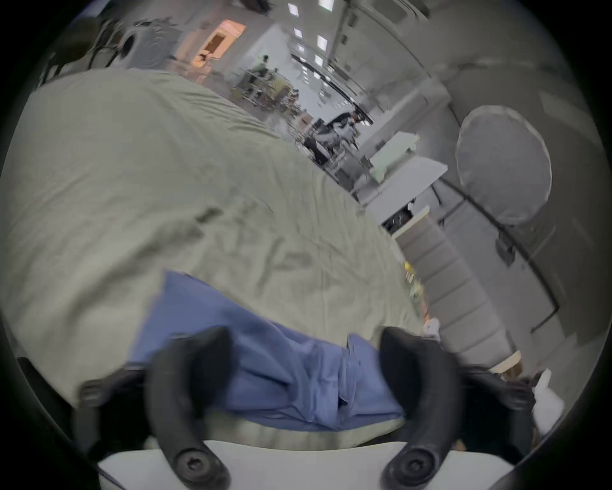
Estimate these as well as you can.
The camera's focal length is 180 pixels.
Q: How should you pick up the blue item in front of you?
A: Pinch a raised fold or an edge and lift it slowly, so you don't grab the green cloth underneath as well.
Q: Can you tell how far the spot at pixel (365, 302) is from the camera? I need it in centimeters.
A: 39.9 centimeters
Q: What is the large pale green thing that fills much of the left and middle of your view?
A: A wrinkled cloth-covered surface
Q: The spot at pixel (334, 316) closer than the spot at (265, 361)? (Y/N)
A: N
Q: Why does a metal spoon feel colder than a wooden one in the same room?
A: Metal conducts heat away from your skin faster than wood does, even though both are at the same temperature.
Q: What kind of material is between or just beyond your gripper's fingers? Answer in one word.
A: Fabric
Q: please estimate depth for the spot at pixel (280, 302)
I need it in centimeters.
A: 23.0 centimeters
